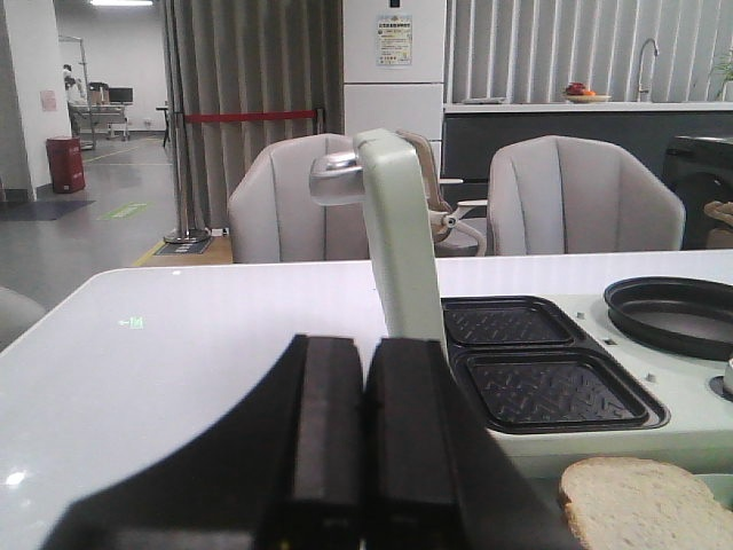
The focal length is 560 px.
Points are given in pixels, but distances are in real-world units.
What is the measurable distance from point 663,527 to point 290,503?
31.9cm

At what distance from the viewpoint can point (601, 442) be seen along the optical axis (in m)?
0.369

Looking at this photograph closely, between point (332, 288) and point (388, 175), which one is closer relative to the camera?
point (388, 175)

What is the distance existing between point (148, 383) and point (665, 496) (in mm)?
449

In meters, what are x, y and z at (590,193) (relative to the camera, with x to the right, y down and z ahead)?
(0.592, -0.150, 1.499)

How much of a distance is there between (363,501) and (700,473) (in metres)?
0.408

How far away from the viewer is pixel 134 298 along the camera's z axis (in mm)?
782

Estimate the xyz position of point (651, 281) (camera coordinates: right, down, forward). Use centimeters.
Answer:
(30.3, 3.4, 60.4)

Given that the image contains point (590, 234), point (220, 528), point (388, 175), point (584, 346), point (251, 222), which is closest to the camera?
point (220, 528)

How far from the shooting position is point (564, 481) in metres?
0.346

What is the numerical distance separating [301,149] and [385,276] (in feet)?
3.860

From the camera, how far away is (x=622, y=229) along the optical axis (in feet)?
4.833

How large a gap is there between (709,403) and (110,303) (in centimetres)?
69.7

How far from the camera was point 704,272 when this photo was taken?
33.88 inches

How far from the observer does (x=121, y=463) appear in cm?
43.4

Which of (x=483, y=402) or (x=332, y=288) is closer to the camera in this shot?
(x=483, y=402)

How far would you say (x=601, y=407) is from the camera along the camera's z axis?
40.9 cm

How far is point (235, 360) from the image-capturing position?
60.0 centimetres

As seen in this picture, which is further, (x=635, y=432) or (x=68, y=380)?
(x=68, y=380)

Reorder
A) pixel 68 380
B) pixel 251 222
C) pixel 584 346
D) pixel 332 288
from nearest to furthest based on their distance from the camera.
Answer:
1. pixel 584 346
2. pixel 68 380
3. pixel 332 288
4. pixel 251 222

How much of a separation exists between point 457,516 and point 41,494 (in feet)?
1.419

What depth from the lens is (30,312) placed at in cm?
72.9

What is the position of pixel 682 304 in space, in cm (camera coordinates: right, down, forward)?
(33.1, 5.8, 59.6)
